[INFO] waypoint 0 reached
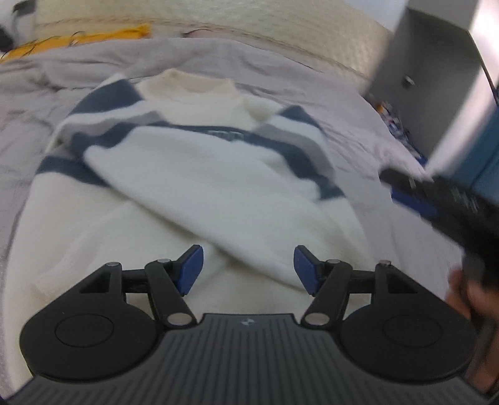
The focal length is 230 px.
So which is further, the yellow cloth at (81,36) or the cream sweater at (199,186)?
the yellow cloth
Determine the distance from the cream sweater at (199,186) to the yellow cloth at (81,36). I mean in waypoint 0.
91 centimeters
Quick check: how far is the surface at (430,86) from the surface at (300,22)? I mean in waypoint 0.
101 centimeters
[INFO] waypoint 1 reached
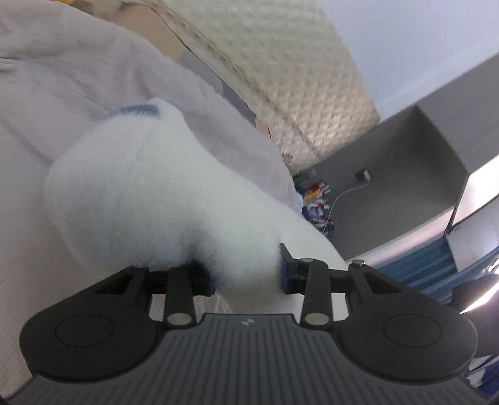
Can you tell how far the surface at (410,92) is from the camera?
97 centimeters
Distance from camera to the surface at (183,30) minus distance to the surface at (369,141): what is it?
-57 centimeters
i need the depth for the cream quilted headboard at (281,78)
76 centimeters
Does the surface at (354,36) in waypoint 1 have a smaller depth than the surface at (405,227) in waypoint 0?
no
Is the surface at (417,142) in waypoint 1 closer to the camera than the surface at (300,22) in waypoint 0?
no
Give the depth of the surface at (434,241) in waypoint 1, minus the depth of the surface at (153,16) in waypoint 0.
90 centimeters
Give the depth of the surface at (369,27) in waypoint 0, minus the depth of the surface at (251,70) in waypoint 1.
19 centimeters
